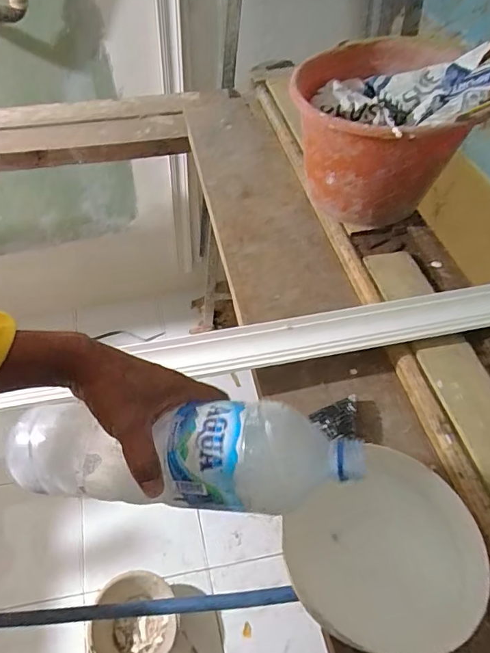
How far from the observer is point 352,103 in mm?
707

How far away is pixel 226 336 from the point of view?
614 mm

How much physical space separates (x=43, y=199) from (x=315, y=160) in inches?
50.88

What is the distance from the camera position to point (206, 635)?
137.3 cm

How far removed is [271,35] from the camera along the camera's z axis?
1337mm

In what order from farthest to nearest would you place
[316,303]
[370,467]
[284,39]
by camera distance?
[284,39] > [316,303] > [370,467]

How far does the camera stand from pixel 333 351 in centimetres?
61.6

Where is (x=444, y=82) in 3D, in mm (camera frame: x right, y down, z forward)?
(283, -355, 704)

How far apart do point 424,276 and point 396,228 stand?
0.116 meters

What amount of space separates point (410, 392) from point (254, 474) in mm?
335

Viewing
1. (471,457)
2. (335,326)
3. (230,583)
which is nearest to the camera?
(471,457)

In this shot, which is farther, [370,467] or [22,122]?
[22,122]

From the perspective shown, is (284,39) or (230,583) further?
(230,583)

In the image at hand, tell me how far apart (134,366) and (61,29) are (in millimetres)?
1339

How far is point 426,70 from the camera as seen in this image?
29.71 inches

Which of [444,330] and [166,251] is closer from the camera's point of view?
[444,330]

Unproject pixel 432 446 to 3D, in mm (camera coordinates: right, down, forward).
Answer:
(215, 140, 579)

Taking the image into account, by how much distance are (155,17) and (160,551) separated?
1.711 metres

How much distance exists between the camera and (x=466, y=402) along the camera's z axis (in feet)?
1.943

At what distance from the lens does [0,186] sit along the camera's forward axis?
154.2cm

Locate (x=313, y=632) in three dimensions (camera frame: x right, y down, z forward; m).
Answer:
(0.188, 0.888, 1.396)

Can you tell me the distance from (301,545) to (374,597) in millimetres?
71

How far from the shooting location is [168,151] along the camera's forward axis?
3.515 ft
